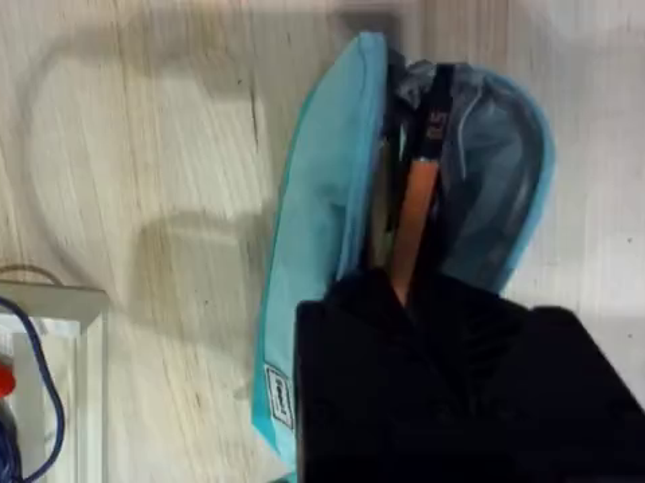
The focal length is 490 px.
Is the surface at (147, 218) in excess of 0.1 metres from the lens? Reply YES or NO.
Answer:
YES.
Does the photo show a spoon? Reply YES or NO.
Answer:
NO.
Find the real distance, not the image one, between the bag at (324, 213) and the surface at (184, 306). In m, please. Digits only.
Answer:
0.123
